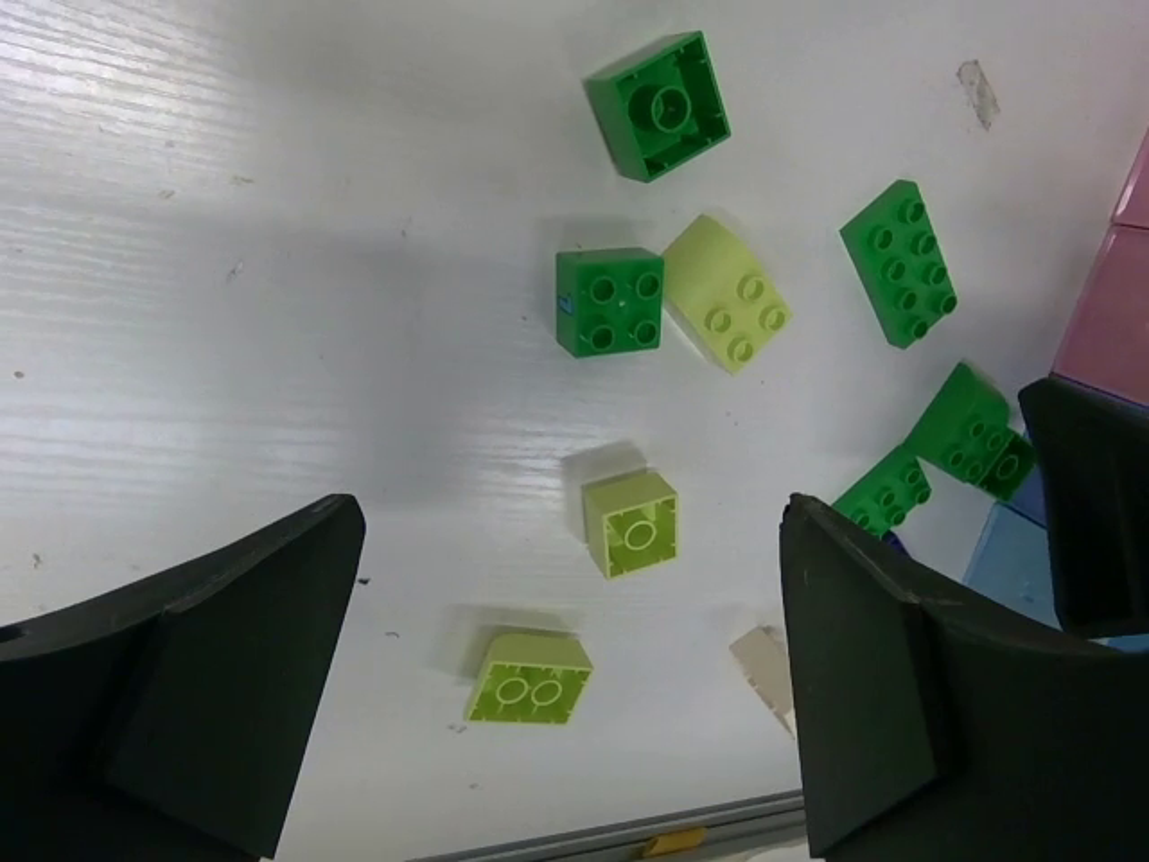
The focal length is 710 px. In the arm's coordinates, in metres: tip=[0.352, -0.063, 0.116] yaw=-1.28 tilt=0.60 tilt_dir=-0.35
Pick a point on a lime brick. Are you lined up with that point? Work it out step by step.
Lime brick: pixel (724, 300)
Spot straight below the gripper: (441, 371)
Offset right in the image ≈ 0.096 m
Offset up in the image ≈ 0.020 m
Image right, in the arm's axes = (cos(yaw), sin(yaw)) = (cos(-1.28), sin(-1.28)) = (0.287, -0.958)
Image up, in the arm's axes = (-sin(yaw), cos(yaw)) = (0.958, 0.287)
Move = offset right × image right + offset up × image up = 0.096 × (0.287, -0.958) + 0.020 × (0.958, 0.287) = (0.047, -0.086) m
Goal = tip + move = (0.352, -0.063) + (0.047, -0.086) = (0.399, -0.149) m
Distance to move = √(0.047² + (-0.086)²) = 0.098 m
Lined up (within 0.02 m)? 0.098 ≥ 0.02, so no
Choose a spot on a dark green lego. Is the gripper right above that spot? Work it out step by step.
Dark green lego: pixel (656, 99)
Spot straight below the gripper: (441, 371)
Offset right in the image ≈ 0.064 m
Offset up in the image ≈ 0.083 m
Image right, in the arm's axes = (cos(yaw), sin(yaw)) = (cos(-1.28), sin(-1.28)) = (0.287, -0.958)
Image up, in the arm's axes = (-sin(yaw), cos(yaw)) = (0.958, 0.287)
Move = offset right × image right + offset up × image up = 0.064 × (0.287, -0.958) + 0.083 × (0.958, 0.287) = (0.098, -0.037) m
Goal = tip + move = (0.352, -0.063) + (0.098, -0.037) = (0.450, -0.100) m
Distance to move = √(0.098² + (-0.037)²) = 0.105 m
Lined up (within 0.02 m)? 0.105 ≥ 0.02, so no
